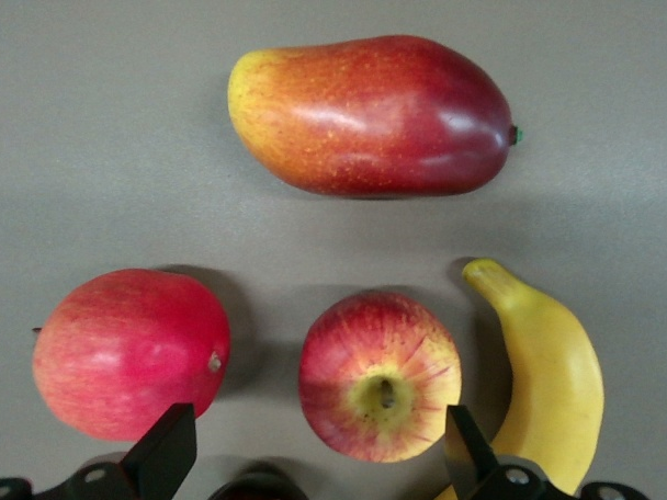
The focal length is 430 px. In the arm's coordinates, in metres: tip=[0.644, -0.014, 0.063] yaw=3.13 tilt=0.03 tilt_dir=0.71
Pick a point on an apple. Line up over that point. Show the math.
Apple: pixel (379, 373)
Spot straight below the gripper: (321, 422)
Error right in the image ≈ 0.023 m
Error up in the image ≈ 0.020 m
Image right, in the arm's axes = (cos(yaw), sin(yaw)) = (cos(3.13), sin(3.13)) = (-1.000, 0.012)
Image up, in the arm's axes = (-sin(yaw), cos(yaw)) = (-0.012, -1.000)
Move = error right × image right + error up × image up = 0.023 × (-1.000, 0.012) + 0.020 × (-0.012, -1.000) = (-0.023, -0.020) m
Goal = tip + move = (0.644, -0.014) + (-0.023, -0.020) = (0.621, -0.034) m
Distance to move = √((-0.023)² + (-0.020)²) = 0.030 m
Lined up already (within 0.02 m)? 0.030 ≥ 0.02, so no
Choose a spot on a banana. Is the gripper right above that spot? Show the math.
Banana: pixel (552, 384)
Spot straight below the gripper: (321, 422)
Error right in the image ≈ 0.104 m
Error up in the image ≈ 0.003 m
Image right, in the arm's axes = (cos(yaw), sin(yaw)) = (cos(3.13), sin(3.13)) = (-1.000, 0.012)
Image up, in the arm's axes = (-sin(yaw), cos(yaw)) = (-0.012, -1.000)
Move = error right × image right + error up × image up = 0.104 × (-1.000, 0.012) + 0.003 × (-0.012, -1.000) = (-0.104, -0.002) m
Goal = tip + move = (0.644, -0.014) + (-0.104, -0.002) = (0.540, -0.016) m
Distance to move = √((-0.104)² + (-0.002)²) = 0.104 m
Lined up (within 0.02 m)? 0.104 ≥ 0.02, so no
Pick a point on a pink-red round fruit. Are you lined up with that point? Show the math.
Pink-red round fruit: pixel (129, 351)
Spot straight below the gripper: (321, 422)
Error right in the image ≈ -0.072 m
Error up in the image ≈ 0.031 m
Image right, in the arm's axes = (cos(yaw), sin(yaw)) = (cos(3.13), sin(3.13)) = (-1.000, 0.012)
Image up, in the arm's axes = (-sin(yaw), cos(yaw)) = (-0.012, -1.000)
Move = error right × image right + error up × image up = -0.072 × (-1.000, 0.012) + 0.031 × (-0.012, -1.000) = (0.072, -0.032) m
Goal = tip + move = (0.644, -0.014) + (0.072, -0.032) = (0.716, -0.046) m
Distance to move = √(0.072² + (-0.032)²) = 0.079 m
Lined up (within 0.02 m)? 0.079 ≥ 0.02, so no
